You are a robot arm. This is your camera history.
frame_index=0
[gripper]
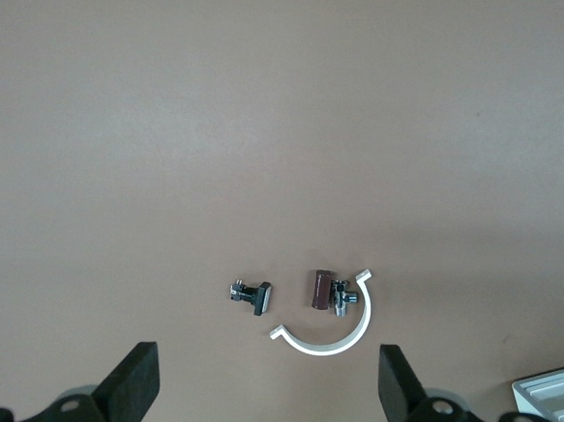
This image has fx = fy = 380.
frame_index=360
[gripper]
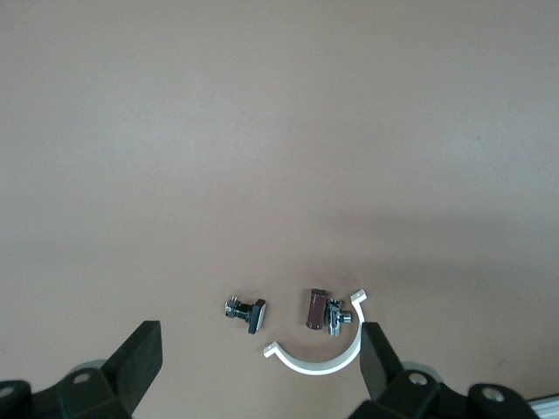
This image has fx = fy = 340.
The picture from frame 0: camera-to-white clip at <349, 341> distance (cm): 61.5
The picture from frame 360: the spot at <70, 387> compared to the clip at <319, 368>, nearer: spot at <70, 387>
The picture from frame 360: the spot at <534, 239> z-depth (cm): 54.6
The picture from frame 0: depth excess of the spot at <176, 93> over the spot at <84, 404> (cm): 50.5
